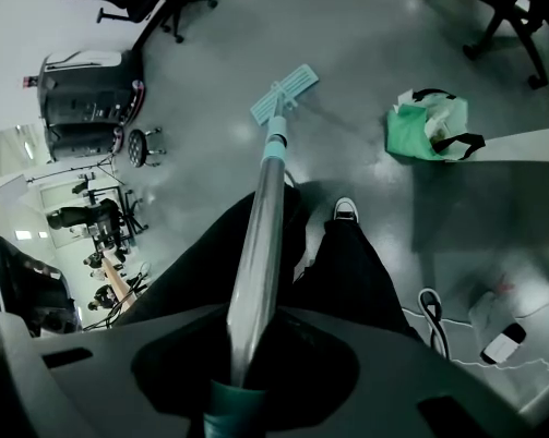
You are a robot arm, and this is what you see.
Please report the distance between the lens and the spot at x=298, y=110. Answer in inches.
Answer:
Roughly 28 in.
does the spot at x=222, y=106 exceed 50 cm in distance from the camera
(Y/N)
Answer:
Y
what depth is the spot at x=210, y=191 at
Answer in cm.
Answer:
Close to 109 cm.
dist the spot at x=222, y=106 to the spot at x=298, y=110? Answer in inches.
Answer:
Close to 19 in.
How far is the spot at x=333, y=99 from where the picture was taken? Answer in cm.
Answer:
Maybe 63 cm.
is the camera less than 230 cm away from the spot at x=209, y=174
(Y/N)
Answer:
Y
